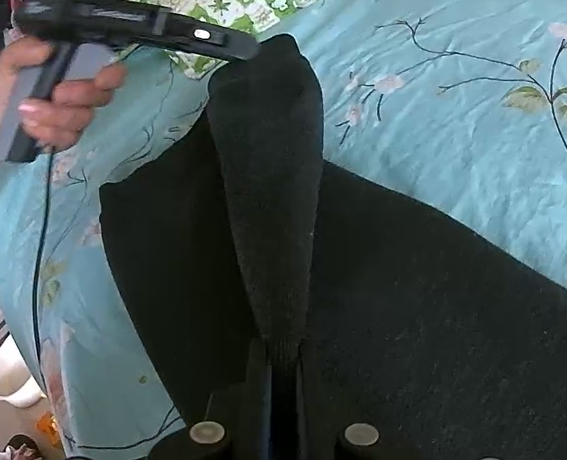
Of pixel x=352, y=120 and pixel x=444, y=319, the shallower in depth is pixel x=444, y=319.
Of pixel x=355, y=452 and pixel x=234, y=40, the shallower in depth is pixel x=355, y=452.
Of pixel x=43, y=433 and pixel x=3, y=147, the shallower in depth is pixel x=3, y=147.
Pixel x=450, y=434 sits 12.3 centimetres from the camera.
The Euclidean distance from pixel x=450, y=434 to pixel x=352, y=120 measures 24.2 centimetres.
